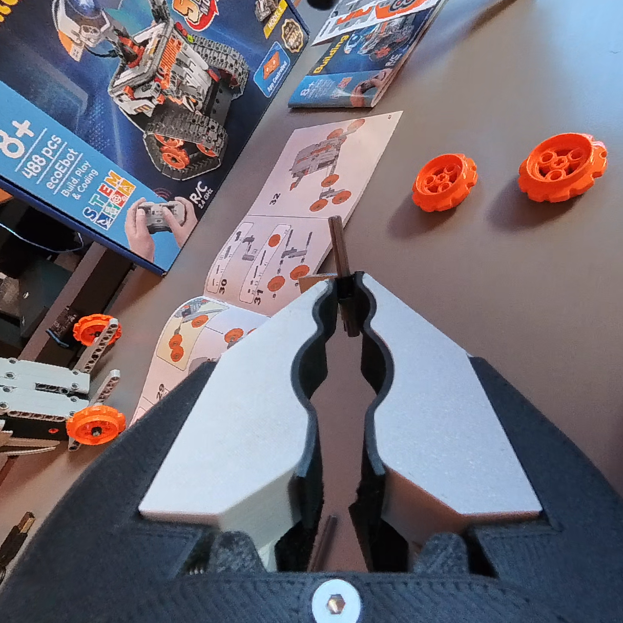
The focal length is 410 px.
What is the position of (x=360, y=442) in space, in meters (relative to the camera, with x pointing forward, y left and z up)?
(0.212, -0.027, -0.068)

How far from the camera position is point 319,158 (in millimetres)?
355

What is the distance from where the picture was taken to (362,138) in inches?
12.99

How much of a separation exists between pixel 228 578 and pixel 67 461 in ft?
1.33

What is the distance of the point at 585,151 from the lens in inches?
7.51

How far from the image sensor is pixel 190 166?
42.4cm

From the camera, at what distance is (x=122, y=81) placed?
0.37 meters

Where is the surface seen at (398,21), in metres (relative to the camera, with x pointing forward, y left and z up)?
(0.372, -0.082, 0.263)

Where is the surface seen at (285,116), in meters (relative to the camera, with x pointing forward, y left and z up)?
(0.434, 0.024, 0.202)

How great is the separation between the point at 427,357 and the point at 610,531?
0.05m

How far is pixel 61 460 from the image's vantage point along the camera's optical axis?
0.40 m

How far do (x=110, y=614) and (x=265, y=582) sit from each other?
1.8 centimetres

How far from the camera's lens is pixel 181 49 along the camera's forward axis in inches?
15.44

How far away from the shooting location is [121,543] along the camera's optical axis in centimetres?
6.3

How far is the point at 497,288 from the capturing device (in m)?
0.20
